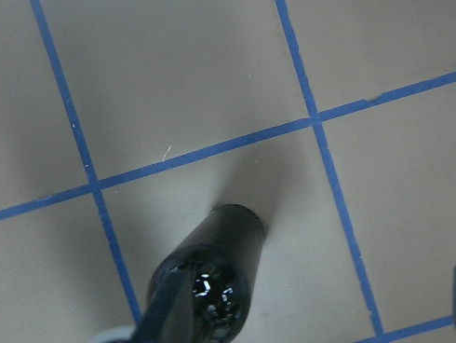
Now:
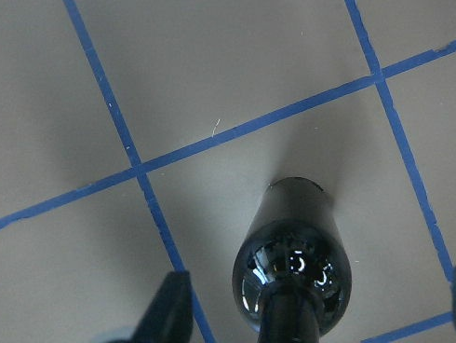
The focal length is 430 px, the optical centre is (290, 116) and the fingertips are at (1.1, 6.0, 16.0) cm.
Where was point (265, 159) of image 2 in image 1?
[209, 186]
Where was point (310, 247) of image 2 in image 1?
[216, 272]
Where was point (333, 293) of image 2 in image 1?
[229, 313]
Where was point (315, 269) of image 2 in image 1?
[215, 292]
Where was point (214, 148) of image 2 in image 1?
[164, 172]
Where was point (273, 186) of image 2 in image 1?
[213, 211]
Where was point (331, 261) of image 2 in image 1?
[232, 286]
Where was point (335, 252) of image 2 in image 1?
[238, 278]
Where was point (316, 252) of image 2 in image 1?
[220, 277]
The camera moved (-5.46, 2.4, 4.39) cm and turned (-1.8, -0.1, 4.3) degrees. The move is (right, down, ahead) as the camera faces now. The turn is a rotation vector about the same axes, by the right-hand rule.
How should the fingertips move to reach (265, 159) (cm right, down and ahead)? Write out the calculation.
In image 1: (209, 186)
Lens distortion: small
Corrected for the turn = (209, 186) rotated by (1.8, 0.1, -4.3) degrees = (215, 178)
Disparity in x = 215 - 265 = -50 px
Pixels from centre = 215 - 290 = -75 px
Depth = (focal length · move right - pixels from centre · move ahead) / disparity = (430 · (-5.46) - (-75) · 4.39) / (-50) = (-2347.8 - (-329.25)) / (-50) = -2018.55 / (-50) = 40.4 cm
Right of the camera = (x - centre x) · depth / focal length = (265 - 290) · 40.4 / 430 = -2.3 cm
Down from the camera = (y - centre y) · depth / focal length = (159 - 116) · 40.4 / 430 = 4.0 cm
From the fingertips = (right, down, depth) - fingertips = (-2.3, 4.0, 40.4) - (1.1, 6.0, 16.0) = (-3.4, -2.0, 24.4) cm
Between the fingers? no
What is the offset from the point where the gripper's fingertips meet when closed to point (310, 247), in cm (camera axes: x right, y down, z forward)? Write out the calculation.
In image 1: (216, 272)
Lens distortion: small
Corrected for the turn = (216, 272) rotated by (1.8, 0.1, -4.3) degrees = (229, 262)
Disparity in x = 229 - 310 = -81 px
Pixels from centre = 229 - 290 = -61 px
Depth = (focal length · move right - pixels from centre · move ahead) / disparity = (430 · (-5.46) - (-61) · 4.39) / (-81) = (-2347.8 - (-267.79)) / (-81) = -2080.01 / (-81) = 25.7 cm
Right of the camera = (x - centre x) · depth / focal length = (310 - 290) · 25.7 / 430 = 1.2 cm
Down from the camera = (y - centre y) · depth / focal length = (247 - 116) · 25.7 / 430 = 7.8 cm
From the fingertips = (right, down, depth) - fingertips = (1.2, 7.8, 25.7) - (1.1, 6.0, 16.0) = (0.1, 1.8, 9.7) cm
Between the fingers? no
